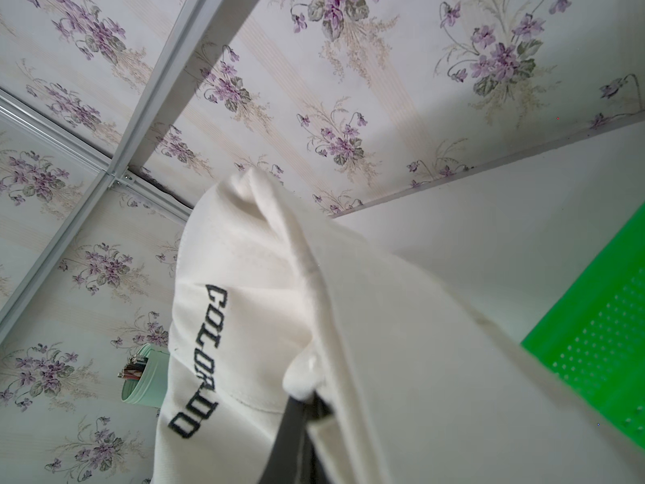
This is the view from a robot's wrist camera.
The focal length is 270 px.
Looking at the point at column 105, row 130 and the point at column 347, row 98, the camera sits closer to the point at column 347, row 98.
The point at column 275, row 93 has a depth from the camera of 428 mm.
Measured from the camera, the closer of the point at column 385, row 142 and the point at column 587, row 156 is the point at column 587, row 156.
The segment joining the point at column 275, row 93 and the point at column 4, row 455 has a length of 810 mm.
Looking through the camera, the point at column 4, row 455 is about 486 mm away.
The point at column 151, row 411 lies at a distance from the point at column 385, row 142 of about 805 mm.
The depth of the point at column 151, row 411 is 669 mm.
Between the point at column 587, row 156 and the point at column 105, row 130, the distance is 847 mm.
